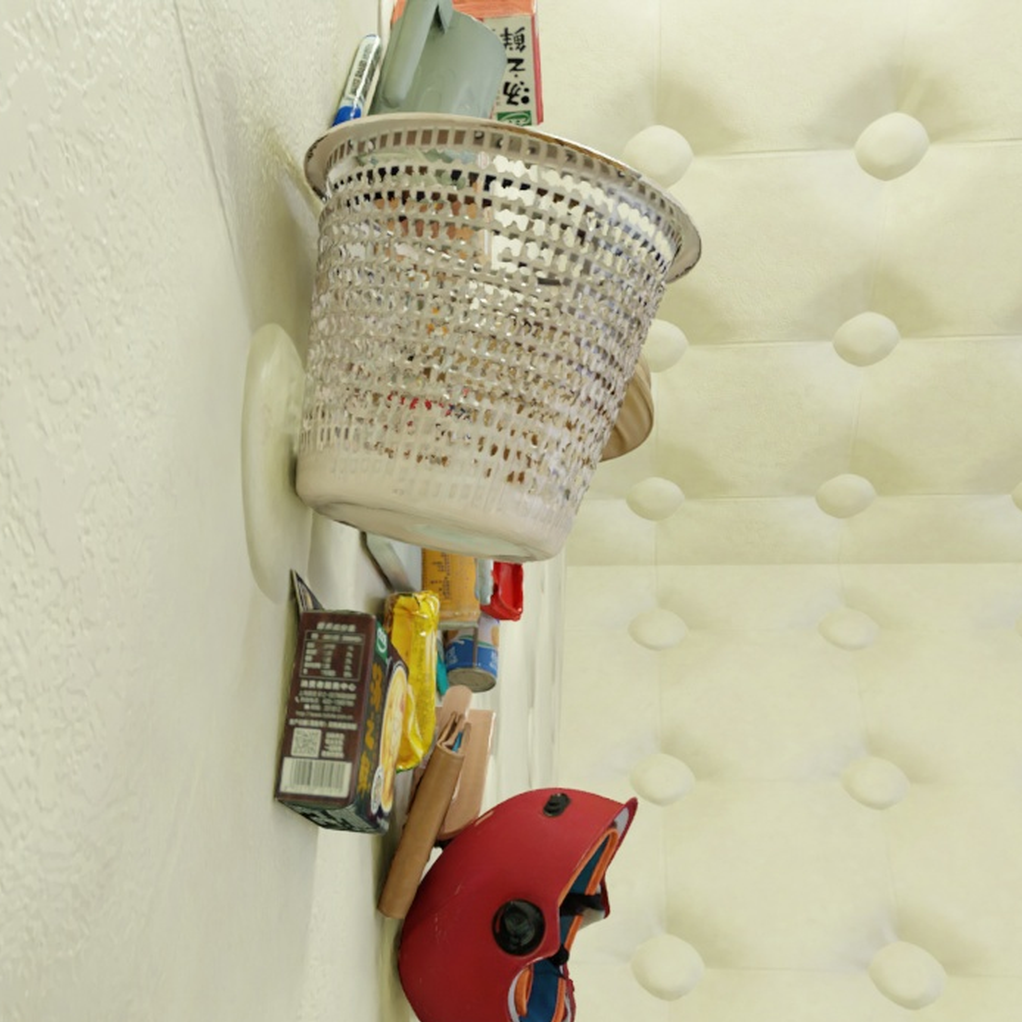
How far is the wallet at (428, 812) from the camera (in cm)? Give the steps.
Endpoints: (467, 704), (384, 917)
Physical size ≈ 16.9 cm
Size in the image = √((467 - 384)² + (917 - 704)²) = 229 px
Focal length ≈ 1350 px
Depth = focal length × physical size / size in the image = 1350 × 16.9 / 229 = 99.6 cm
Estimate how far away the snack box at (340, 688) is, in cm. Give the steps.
Endpoints: (350, 611), (333, 829)
Physical size ≈ 12.3 cm
Size in the image = √((350 - 333)² + (829 - 611)²) = 219 px
Depth = focal length × physical size / size in the image = 1350 × 12.3 / 219 = 75.8 cm
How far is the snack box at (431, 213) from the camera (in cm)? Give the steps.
Endpoints: (371, 201), (490, 201)
Physical size ≈ 9.0 cm
Size in the image = 490 - 371 = 119 px
Depth = focal length × physical size / size in the image = 1350 × 9.0 / 119 = 102.1 cm
